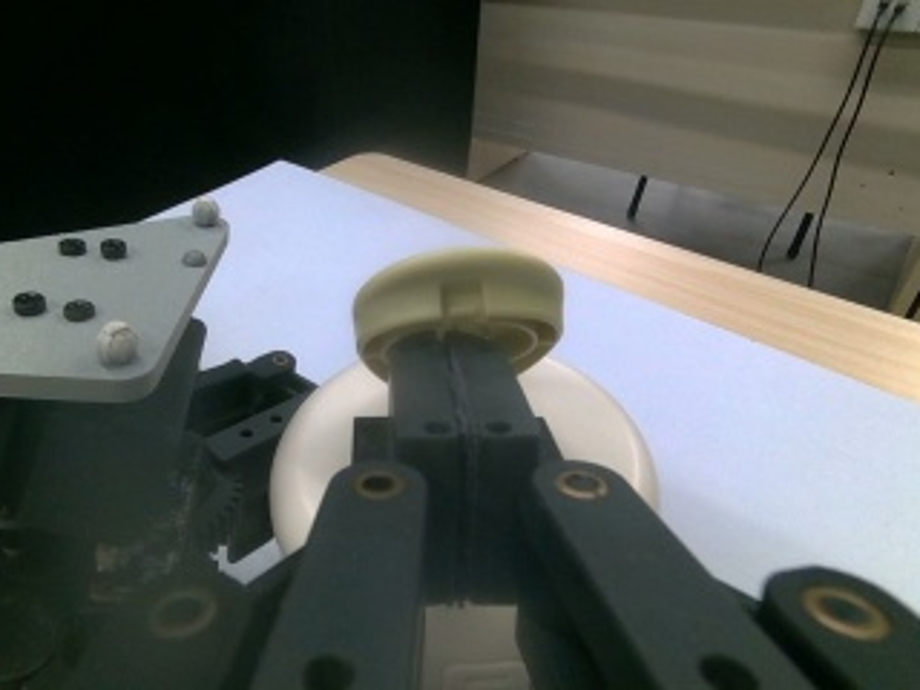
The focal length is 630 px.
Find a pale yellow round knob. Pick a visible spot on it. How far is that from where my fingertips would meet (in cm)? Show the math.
Where the fingertips would meet: pixel (433, 380), depth ~ 11.2 cm
Pale yellow round knob: pixel (461, 303), depth ~ 9.9 cm
Forward = object depth - fingertip depth = 9.9 - 11.2 = -1.3 cm
Right of the fingertips ~ 0.3 cm
Down from the fingertips ~ -1.3 cm
Straight-line distance = sqrt(forward**2 + right**2 + down**2) = sqrt((-1.3)**2 + 0.3**2 + (-1.3)**2) = 1.9 cm
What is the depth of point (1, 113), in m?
0.656
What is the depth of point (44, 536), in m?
0.112
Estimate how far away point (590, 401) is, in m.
0.123
